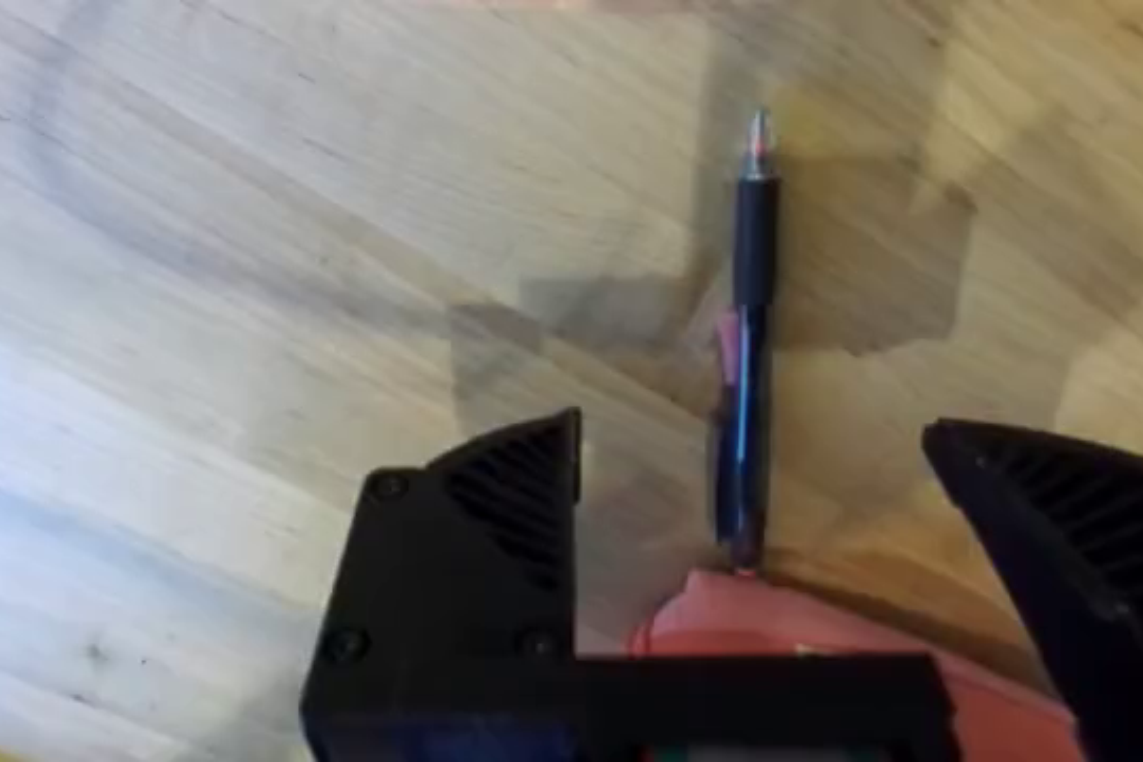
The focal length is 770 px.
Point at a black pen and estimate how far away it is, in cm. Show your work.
Position in the image: (744, 415)
Endpoints: (738, 570), (754, 117)
Apparent size = √((754 − 738)² + (570 − 117)²) = 453 px
Physical size ≈ 14.2 cm
Distance = focal length × physical size / apparent size = 770 × 14.2 / 453 = 24.1 cm
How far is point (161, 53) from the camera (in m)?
0.197
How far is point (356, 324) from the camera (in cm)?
22.6
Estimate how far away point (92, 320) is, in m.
0.225
